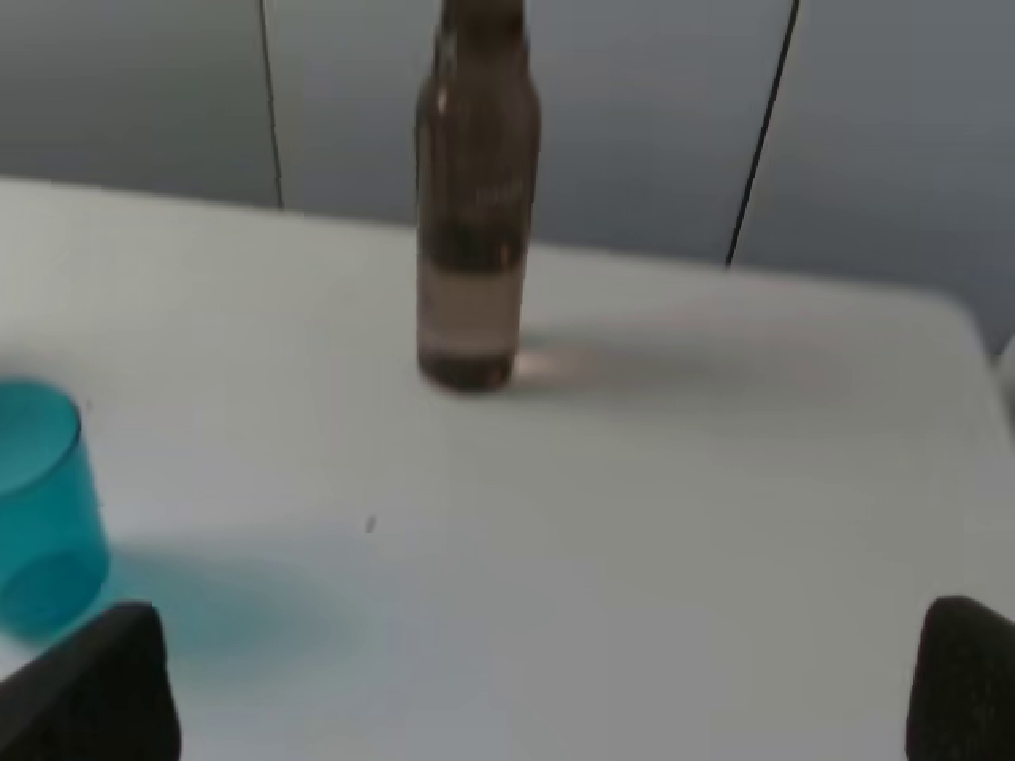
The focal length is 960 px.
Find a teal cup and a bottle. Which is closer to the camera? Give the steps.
Teal cup: at (40, 504), depth ~ 38.3 cm
Bottle: at (473, 208), depth ~ 50.6 cm
Comparison: 38.3 < 50.6
Answer: teal cup
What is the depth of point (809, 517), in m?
0.535
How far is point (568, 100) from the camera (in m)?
0.788
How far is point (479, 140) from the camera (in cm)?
47.9
